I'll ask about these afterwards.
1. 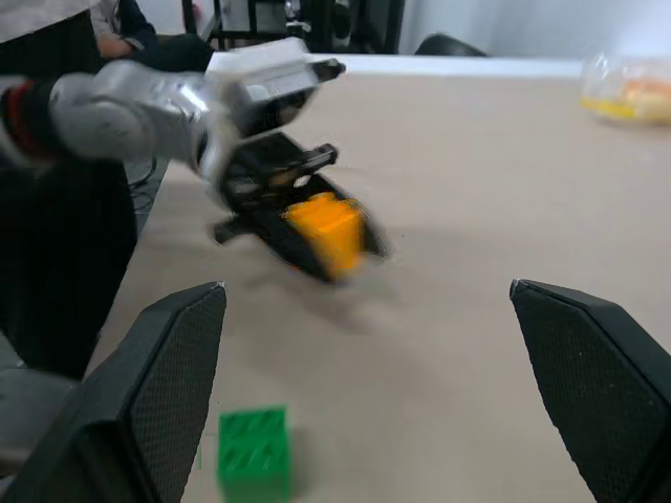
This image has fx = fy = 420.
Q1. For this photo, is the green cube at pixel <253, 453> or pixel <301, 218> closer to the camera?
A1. The green cube at pixel <253, 453>

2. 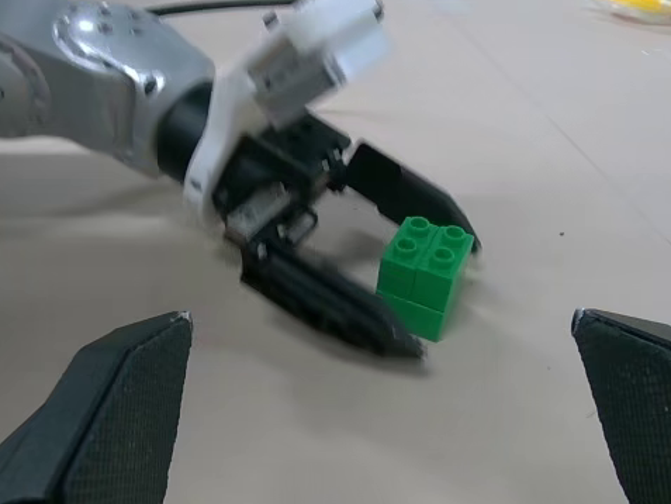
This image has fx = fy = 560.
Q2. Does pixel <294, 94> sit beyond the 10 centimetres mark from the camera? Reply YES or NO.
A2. YES

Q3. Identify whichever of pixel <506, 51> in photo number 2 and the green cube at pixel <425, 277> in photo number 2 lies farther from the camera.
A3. Pixel <506, 51> in photo number 2

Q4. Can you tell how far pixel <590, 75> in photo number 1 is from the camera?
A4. Roughly 60.6 centimetres

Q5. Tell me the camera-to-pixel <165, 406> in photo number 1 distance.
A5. Roughly 6.6 centimetres

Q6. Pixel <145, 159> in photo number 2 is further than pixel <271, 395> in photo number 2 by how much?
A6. Roughly 3.4 centimetres

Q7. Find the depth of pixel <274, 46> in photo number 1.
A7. Roughly 25.8 centimetres

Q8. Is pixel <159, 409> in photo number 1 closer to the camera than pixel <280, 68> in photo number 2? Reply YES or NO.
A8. YES

